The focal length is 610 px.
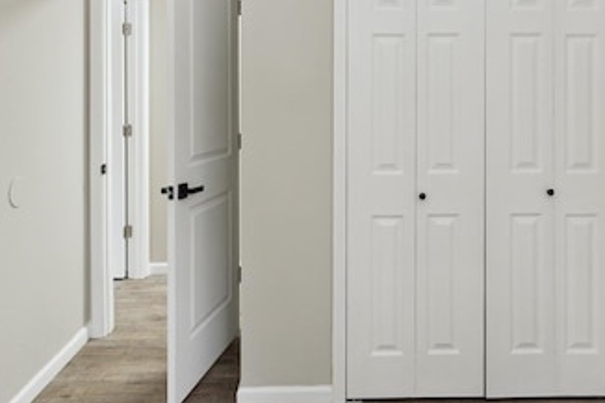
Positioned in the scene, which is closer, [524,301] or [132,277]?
[524,301]

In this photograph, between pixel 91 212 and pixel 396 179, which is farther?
pixel 91 212

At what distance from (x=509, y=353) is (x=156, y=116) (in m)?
3.04

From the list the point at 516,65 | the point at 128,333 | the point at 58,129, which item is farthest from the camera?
the point at 128,333

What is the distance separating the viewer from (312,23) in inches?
98.5

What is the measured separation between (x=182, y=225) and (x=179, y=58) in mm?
714

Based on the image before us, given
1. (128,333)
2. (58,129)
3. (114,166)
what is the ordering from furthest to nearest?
(114,166) > (128,333) > (58,129)

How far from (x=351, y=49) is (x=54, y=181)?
1574 millimetres

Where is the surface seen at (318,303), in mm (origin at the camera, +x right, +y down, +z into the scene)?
(73, 427, 2682)

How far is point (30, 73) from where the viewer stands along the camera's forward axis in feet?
8.78

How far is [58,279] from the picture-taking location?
3091mm

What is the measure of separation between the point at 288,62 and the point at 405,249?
94 centimetres

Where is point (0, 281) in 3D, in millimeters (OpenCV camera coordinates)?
(-1184, 302, 2512)

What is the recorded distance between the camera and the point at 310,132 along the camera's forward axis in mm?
2574

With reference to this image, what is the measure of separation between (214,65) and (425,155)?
1.12 meters

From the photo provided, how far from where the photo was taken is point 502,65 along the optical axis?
2.50 m

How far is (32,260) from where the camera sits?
2.79 m

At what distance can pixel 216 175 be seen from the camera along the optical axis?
306 cm

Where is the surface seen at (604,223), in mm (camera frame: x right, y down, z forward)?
(1300, 91, 2594)

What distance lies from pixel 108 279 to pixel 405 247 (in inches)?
70.7

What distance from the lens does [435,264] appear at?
8.68ft

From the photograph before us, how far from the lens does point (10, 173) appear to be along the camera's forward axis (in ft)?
8.31

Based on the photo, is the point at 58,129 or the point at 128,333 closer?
the point at 58,129
